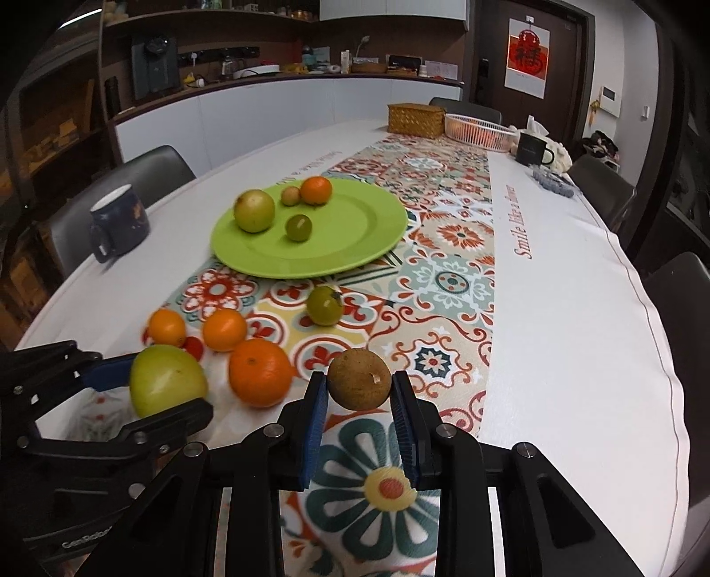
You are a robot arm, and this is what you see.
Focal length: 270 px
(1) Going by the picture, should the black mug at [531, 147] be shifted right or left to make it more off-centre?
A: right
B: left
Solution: A
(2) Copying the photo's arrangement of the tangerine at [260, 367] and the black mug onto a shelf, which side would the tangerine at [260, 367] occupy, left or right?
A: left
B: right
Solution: A
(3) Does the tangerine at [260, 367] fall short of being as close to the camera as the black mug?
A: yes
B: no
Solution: B
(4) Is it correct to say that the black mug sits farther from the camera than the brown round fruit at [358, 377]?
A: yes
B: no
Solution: A
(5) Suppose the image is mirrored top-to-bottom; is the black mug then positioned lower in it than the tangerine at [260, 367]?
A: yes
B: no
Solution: A
